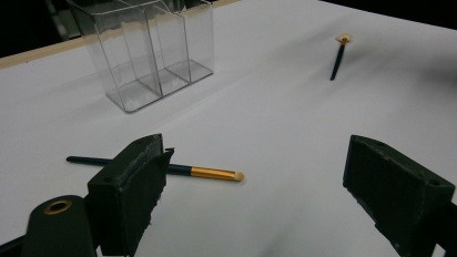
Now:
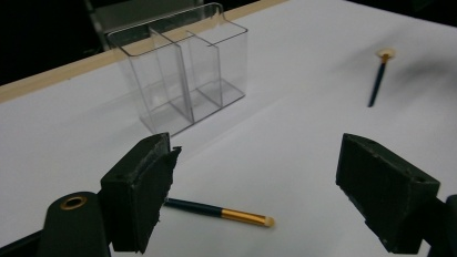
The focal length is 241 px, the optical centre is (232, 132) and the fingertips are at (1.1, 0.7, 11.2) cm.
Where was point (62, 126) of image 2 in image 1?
[20, 104]
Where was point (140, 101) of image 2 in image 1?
[108, 79]
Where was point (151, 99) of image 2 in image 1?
[119, 76]
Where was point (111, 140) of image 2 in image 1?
[76, 116]
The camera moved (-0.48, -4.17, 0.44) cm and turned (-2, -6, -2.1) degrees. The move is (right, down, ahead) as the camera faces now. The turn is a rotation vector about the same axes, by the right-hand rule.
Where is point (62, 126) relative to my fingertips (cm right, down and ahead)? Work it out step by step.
In image 1: (20, 104)
Lens distortion: small
Corrected for the turn = (20, 104) rotated by (2, 6, 2.1) degrees = (61, 91)
Disparity in y = 91 - 126 = -35 px
Pixels from centre = 91 - 132 = -41 px
Depth = (focal length * move down - pixels from centre * move ahead) / disparity = (241 * (-4.17) - (-41) * 0.44) / (-35) = (-1004.97 - (-18.04)) / (-35) = -986.93 / (-35) = 28.2 cm
Right of the camera ≈ -20.2 cm
Down from the camera ≈ -0.7 cm
Offset = (right, down, depth) - fingertips = (-20.2, -0.7, 28.2) - (1.1, 0.7, 11.2) = (-21.3, -1.4, 17.0) cm
Would closing now pinch that exact spot? no
